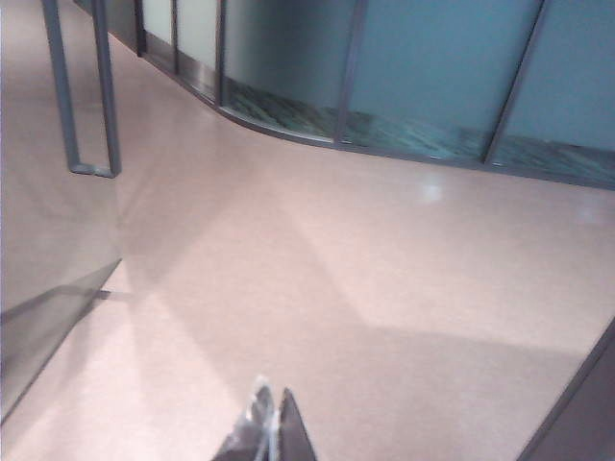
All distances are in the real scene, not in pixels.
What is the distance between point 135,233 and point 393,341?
1.00m

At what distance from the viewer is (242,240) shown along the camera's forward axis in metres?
1.67

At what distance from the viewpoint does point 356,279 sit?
156.9cm

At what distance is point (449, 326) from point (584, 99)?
1750 mm

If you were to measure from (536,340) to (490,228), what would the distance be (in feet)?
2.36

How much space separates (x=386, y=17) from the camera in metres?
2.22

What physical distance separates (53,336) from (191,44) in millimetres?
2237

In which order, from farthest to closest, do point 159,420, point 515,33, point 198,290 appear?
point 515,33
point 198,290
point 159,420

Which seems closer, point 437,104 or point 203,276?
point 203,276

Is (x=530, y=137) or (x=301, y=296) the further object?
(x=530, y=137)

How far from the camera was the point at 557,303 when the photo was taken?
1.62 meters

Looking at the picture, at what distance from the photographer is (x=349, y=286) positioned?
5.006 ft

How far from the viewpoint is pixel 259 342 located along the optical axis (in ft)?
4.12

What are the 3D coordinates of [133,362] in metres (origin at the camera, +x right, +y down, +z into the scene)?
(-0.476, 0.341, 1.143)

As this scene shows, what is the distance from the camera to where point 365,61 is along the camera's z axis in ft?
7.73

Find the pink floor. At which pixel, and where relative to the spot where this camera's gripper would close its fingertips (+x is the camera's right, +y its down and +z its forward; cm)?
(365, 289), offset (18.5, 16.5, 143.3)

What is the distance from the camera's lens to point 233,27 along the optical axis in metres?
2.47

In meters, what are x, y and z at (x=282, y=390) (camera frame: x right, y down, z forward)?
(-0.087, 0.411, 1.132)
